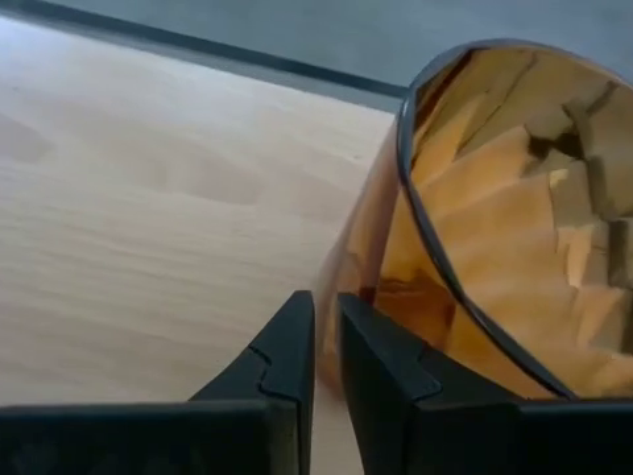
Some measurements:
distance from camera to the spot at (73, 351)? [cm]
14.9 centimeters
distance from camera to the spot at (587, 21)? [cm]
243.1 centimeters
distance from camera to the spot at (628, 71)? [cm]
230.0 centimeters
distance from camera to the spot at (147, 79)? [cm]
21.1 centimeters
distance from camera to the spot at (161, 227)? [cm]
17.9 centimeters
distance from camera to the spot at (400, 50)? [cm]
189.4 centimeters
